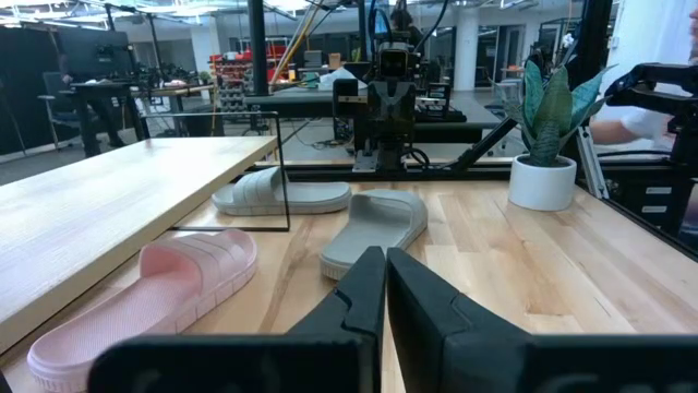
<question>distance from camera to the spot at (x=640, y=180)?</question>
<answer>67.0 cm</answer>
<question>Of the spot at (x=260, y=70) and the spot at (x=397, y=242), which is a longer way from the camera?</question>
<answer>The spot at (x=260, y=70)</answer>
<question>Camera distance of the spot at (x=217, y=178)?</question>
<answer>34.4 cm</answer>
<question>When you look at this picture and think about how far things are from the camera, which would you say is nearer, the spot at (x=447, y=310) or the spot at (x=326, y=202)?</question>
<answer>The spot at (x=447, y=310)</answer>
